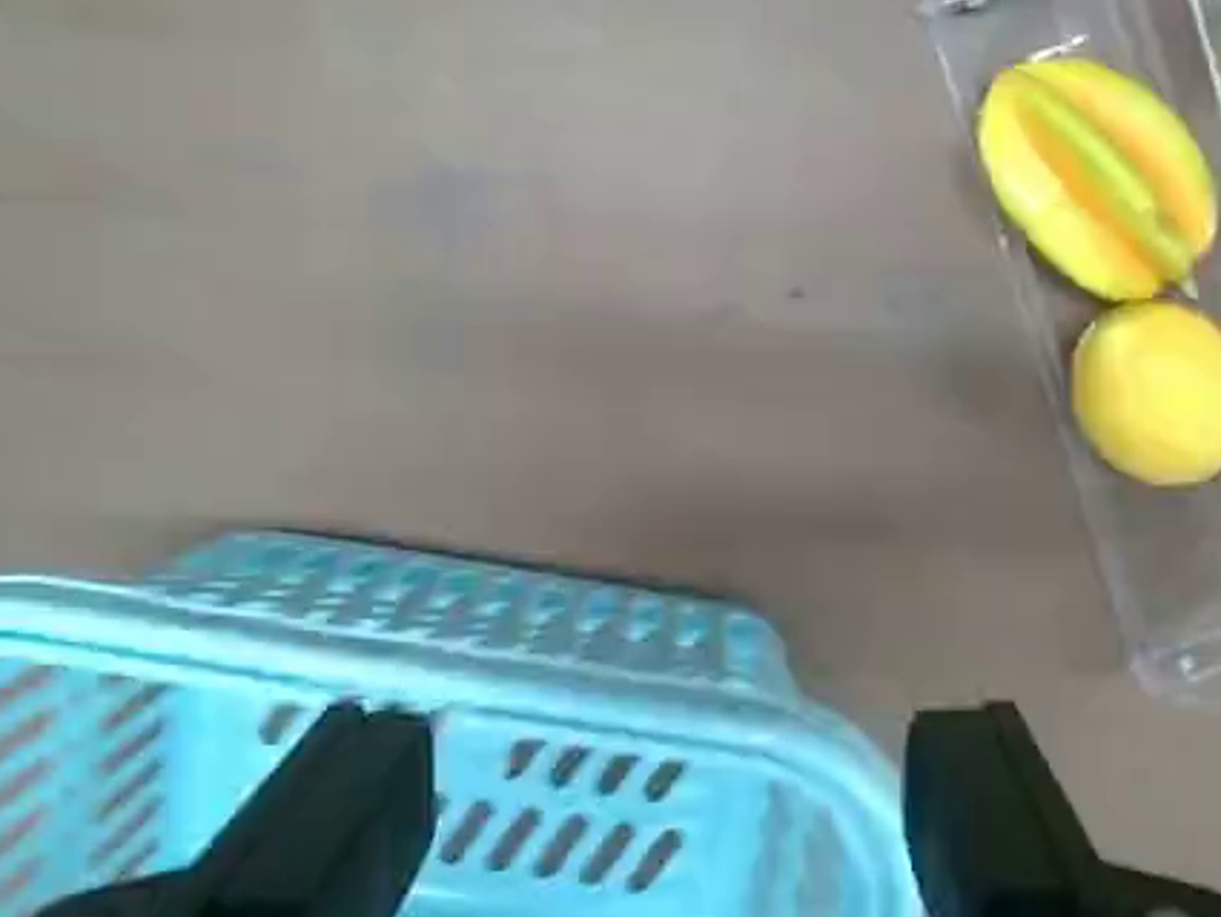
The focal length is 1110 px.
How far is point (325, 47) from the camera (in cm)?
45.4
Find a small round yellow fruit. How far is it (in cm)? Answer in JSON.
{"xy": [1162, 391], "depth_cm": 41.6}
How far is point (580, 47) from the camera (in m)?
0.454
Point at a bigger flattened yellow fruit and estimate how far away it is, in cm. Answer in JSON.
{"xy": [1099, 173], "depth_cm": 40.2}
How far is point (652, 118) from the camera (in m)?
0.459
